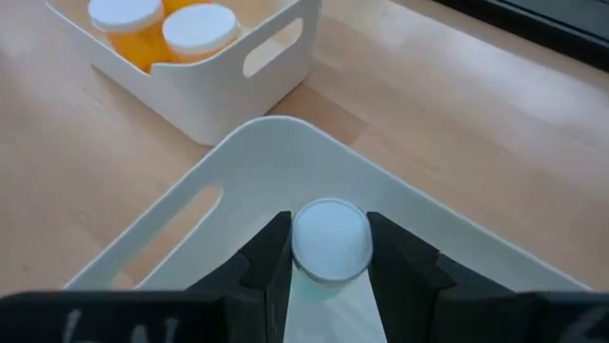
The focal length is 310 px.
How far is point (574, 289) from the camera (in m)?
0.11
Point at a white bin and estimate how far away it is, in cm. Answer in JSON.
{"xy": [210, 94], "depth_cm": 18.0}
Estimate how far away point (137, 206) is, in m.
0.20
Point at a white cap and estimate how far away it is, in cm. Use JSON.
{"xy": [202, 27], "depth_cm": 18.5}
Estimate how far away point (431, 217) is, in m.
0.13
